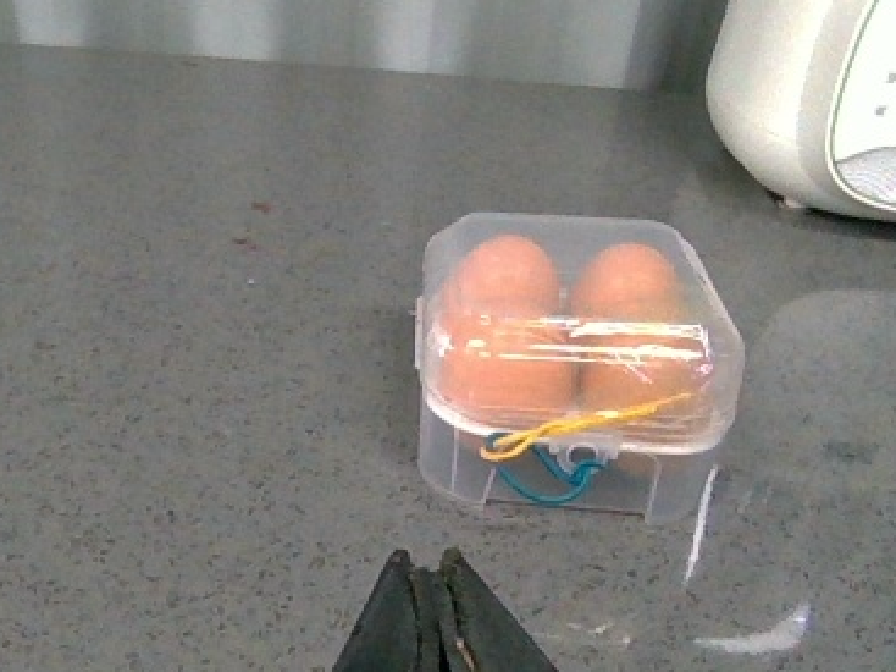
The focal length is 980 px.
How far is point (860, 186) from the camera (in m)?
0.497
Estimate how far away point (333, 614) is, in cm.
27.5
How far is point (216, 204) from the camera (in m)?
0.517
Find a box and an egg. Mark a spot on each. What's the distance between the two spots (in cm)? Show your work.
Box: at (577, 336), depth ≈ 30.1 cm
Egg: at (506, 372), depth ≈ 29.6 cm
Difference across the image ≈ 2.6 cm
Depth difference = 30.1 − 29.6 = 0.5 cm
Total distance = √(difference across the image² + depth difference²) = √(2.6² + 0.5²) = 2.6 cm
